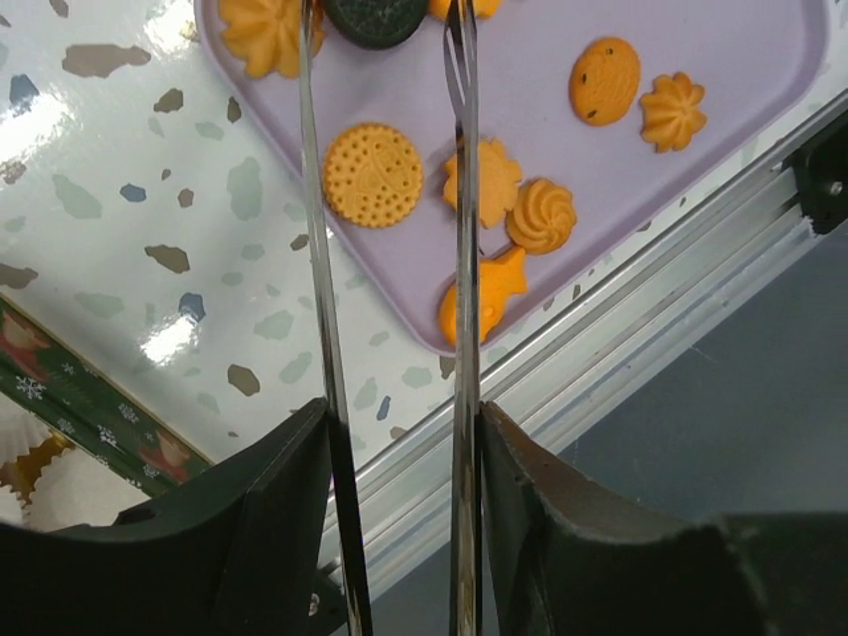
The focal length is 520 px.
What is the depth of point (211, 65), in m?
0.214
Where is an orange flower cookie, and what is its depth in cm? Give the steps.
Location: (676, 118)
Opposite edges: (669, 76), (676, 150)
Size in the image = √((676 - 669)² + (150 - 76)²) = 74 px
Physical size ≈ 4.0 cm
Distance = focal length × physical size / size in the image = 520 × 4.0 / 74 = 28.1 cm
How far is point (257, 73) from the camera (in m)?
0.214
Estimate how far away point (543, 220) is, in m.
0.275
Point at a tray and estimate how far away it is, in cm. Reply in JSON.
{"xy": [755, 52], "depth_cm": 30.3}
